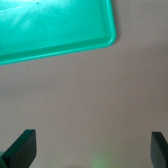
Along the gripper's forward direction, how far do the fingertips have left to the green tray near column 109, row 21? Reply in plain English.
In the pointing direction, the distance still to close between the jaws and the green tray near column 109, row 21 is 11.7 inches.
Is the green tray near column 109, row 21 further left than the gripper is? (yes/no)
No
